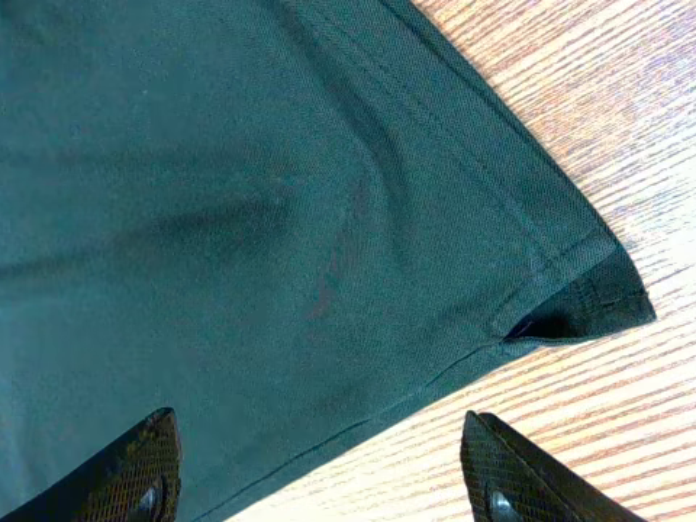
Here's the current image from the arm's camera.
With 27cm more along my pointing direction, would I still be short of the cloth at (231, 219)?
no
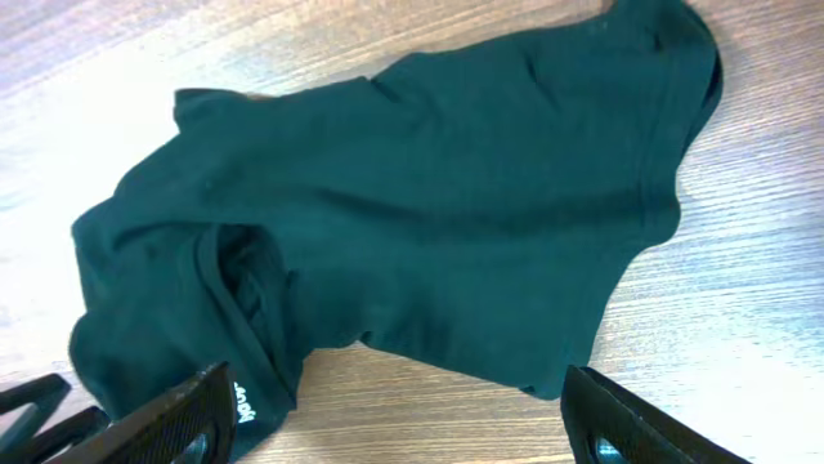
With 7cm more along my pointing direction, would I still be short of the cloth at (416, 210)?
yes
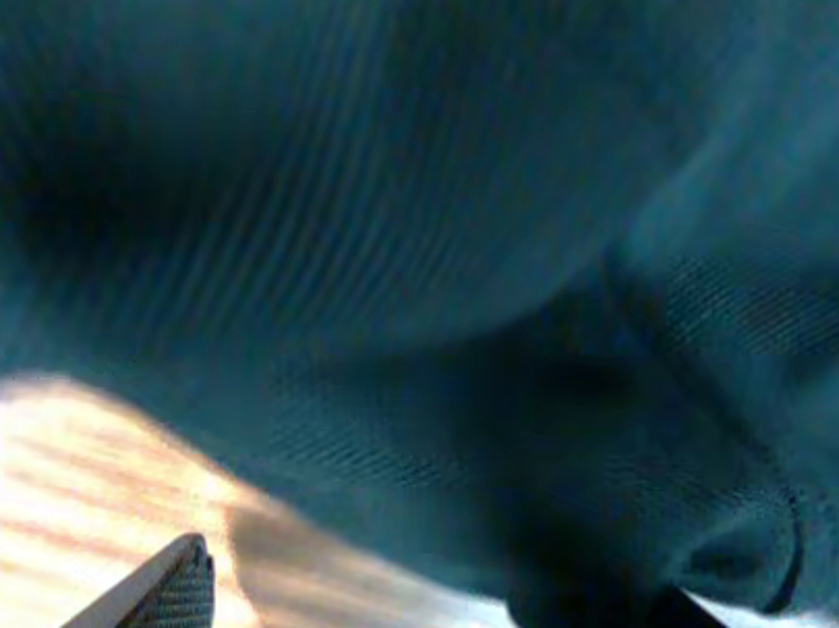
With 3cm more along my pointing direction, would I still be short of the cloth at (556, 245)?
no
